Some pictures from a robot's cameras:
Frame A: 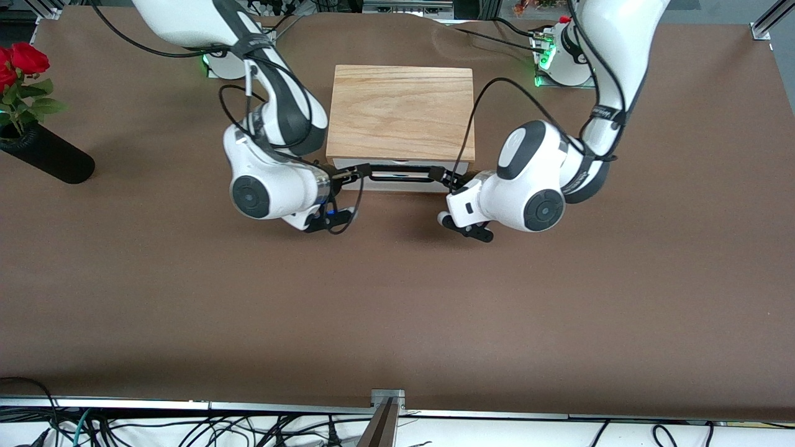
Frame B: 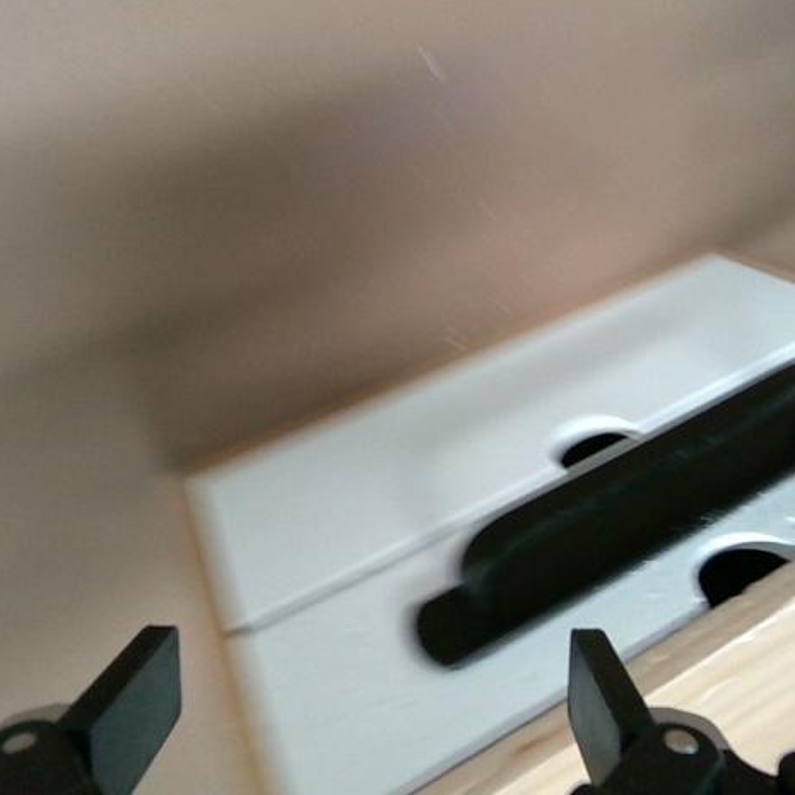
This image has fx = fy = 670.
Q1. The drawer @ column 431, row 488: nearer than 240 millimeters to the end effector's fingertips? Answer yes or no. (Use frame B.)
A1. Yes

